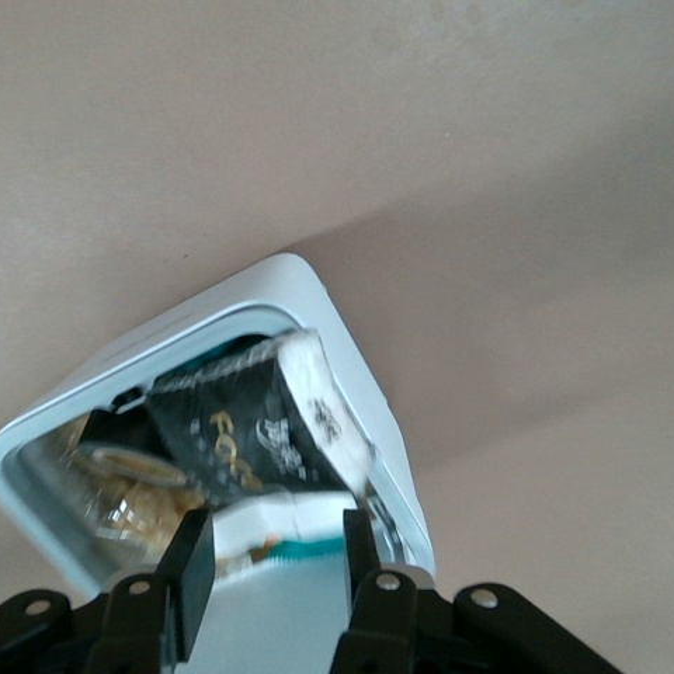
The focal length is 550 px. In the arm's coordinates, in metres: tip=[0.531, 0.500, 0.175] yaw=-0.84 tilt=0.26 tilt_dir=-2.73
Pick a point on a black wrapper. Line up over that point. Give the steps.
Black wrapper: at (226, 427)
Spot straight below the gripper: (287, 478)
Offset right in the image ≈ -0.022 m
Offset up in the image ≈ 0.019 m
Image right, in the arm's axes = (cos(yaw), sin(yaw)) = (cos(-0.84), sin(-0.84)) = (0.667, -0.745)
Image up, in the arm's axes = (-sin(yaw), cos(yaw)) = (0.745, 0.667)
Move = offset right * image right + offset up * image up = -0.022 * (0.667, -0.745) + 0.019 * (0.745, 0.667) = (-0.001, 0.029) m
New position = tip + move = (0.531, 0.500) + (-0.001, 0.029) = (0.530, 0.529) m
Length of the move = sqrt((-0.001)^2 + 0.029^2) = 0.029 m
Lined up before moving (within 0.02 m)? 0.029 >= 0.02, so no
